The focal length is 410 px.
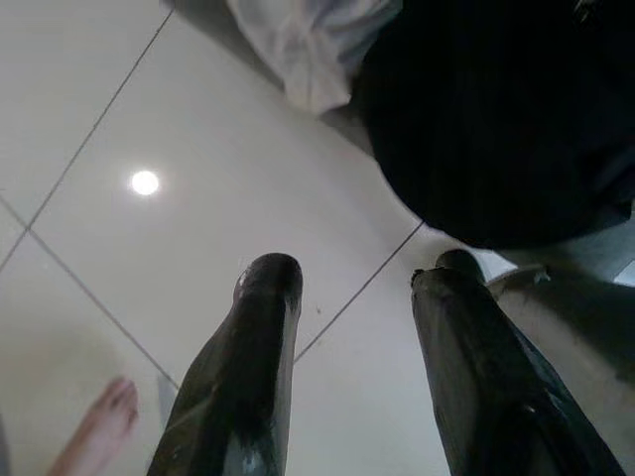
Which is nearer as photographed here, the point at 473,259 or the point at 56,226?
the point at 473,259

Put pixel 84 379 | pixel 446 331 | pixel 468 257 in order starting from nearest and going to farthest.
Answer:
pixel 446 331 → pixel 468 257 → pixel 84 379

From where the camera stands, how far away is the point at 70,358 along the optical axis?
0.848 meters

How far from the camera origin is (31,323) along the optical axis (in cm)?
86.0

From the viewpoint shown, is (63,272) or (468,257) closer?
(468,257)

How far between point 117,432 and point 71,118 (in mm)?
626

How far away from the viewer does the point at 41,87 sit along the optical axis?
0.839m

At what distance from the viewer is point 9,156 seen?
0.855m

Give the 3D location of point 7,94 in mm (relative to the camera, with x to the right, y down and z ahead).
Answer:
(-662, -298, 847)

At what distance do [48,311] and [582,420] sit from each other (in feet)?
3.343

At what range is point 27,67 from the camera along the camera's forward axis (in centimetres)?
83.9

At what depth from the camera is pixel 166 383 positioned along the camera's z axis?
79.2cm

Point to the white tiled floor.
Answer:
[248,197]

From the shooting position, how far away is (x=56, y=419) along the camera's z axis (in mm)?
845

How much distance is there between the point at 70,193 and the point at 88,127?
0.147 metres

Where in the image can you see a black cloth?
[506,119]

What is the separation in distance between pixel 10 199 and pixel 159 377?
50.3cm

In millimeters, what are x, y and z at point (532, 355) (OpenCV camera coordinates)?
(35, 20, 66)

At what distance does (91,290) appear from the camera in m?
0.846
